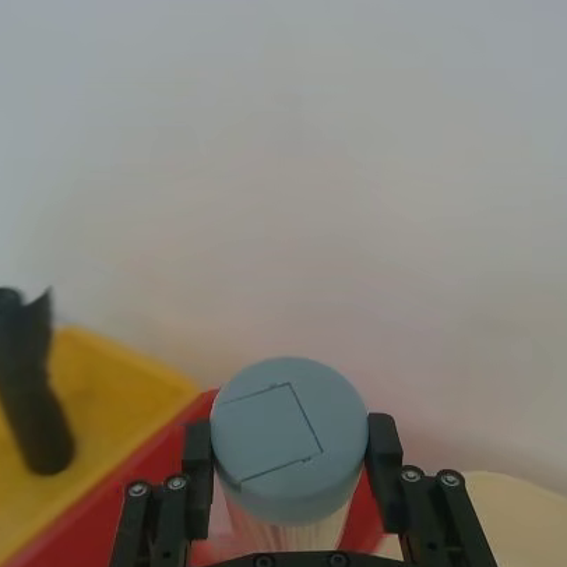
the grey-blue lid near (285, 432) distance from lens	16 centimeters.
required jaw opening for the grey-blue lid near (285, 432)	5 centimeters.
